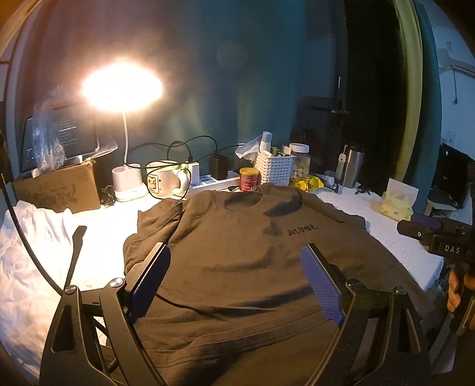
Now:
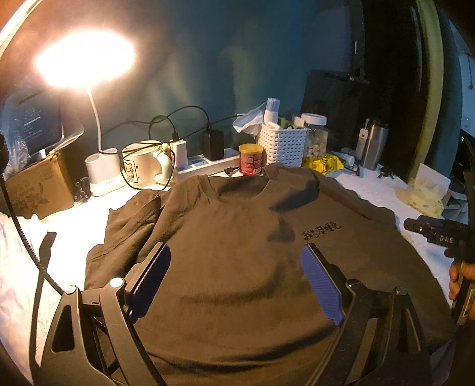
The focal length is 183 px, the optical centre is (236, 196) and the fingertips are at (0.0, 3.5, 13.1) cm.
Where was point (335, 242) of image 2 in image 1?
[313, 237]
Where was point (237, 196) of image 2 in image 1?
[239, 205]
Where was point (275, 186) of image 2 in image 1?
[268, 199]
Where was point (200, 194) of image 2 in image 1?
[211, 203]
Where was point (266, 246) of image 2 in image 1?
[261, 237]
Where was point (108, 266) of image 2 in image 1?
[144, 249]
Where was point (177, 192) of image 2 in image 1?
[194, 201]
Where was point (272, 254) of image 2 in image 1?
[266, 242]
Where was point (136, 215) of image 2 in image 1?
[165, 214]
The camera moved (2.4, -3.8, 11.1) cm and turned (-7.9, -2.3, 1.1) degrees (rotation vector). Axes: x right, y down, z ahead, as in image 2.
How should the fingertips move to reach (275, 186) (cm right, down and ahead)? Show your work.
Match in image 1: (268, 199)
Lens distortion: small
With the camera's turn undone = (268, 199) rotated by (7.9, 2.3, -1.1) degrees = (276, 173)
Disparity in y = 173 - 186 = -13 px
Pixels from centre = 173 - 196 = -23 px
Depth = (focal length × move down - pixels from centre × move ahead) / disparity = (183 × (-3.8) - (-23) × 11.1) / (-13) = (-695.4 - (-255.3)) / (-13) = -440.1 / (-13) = 33.9 cm
Right of the camera ≈ 7.4 cm
Down from the camera ≈ -1.9 cm
From the fingertips = (right, down, depth) - fingertips = (7.4, -1.9, 33.9) - (0.0, 3.5, 13.1) = (7.4, -5.4, 20.8) cm
Would the fingertips close on that exact spot? no
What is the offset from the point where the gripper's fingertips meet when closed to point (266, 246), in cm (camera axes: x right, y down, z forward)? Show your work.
Match in image 1: (261, 237)
Lens distortion: small
With the camera's turn undone = (261, 237) rotated by (7.9, 2.3, -1.1) degrees = (268, 211)
Disparity in y = 211 - 246 = -35 px
Pixels from centre = 211 - 196 = 15 px
Depth = (focal length × move down - pixels from centre × move ahead) / disparity = (183 × (-3.8) - 15 × 11.1) / (-35) = (-695.4 - 166.5) / (-35) = -861.9 / (-35) = 24.6 cm
Right of the camera ≈ 4.1 cm
Down from the camera ≈ 7.0 cm
From the fingertips = (right, down, depth) - fingertips = (4.1, 7.0, 24.6) - (0.0, 3.5, 13.1) = (4.1, 3.5, 11.5) cm
Would the fingertips close on that exact spot? no
